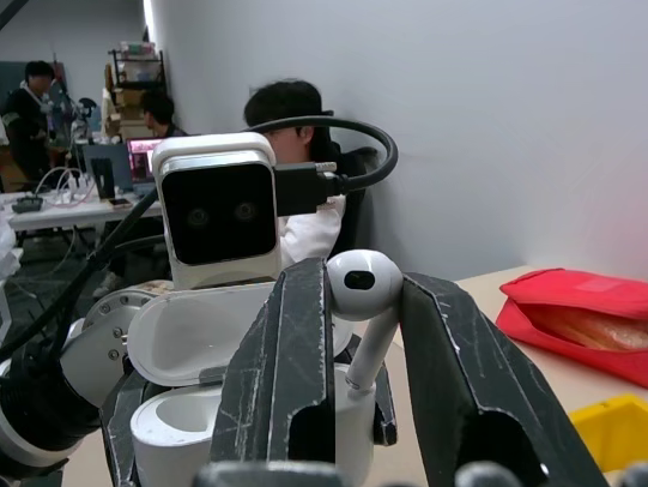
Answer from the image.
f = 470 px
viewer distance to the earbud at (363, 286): 4 inches.
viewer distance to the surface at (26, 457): 10 inches.
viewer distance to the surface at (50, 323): 10 inches.
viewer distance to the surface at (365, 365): 5 inches.
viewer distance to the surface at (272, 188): 6 inches.
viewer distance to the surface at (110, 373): 10 inches.
